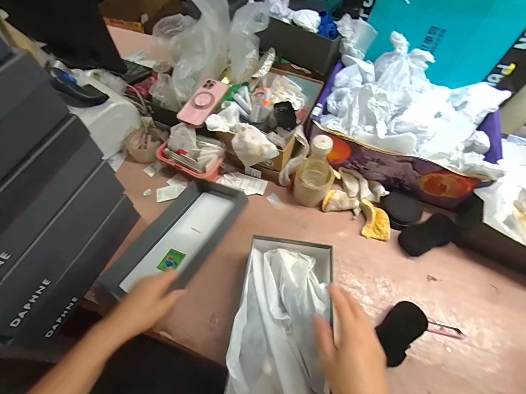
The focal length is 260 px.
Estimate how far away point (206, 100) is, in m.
0.648
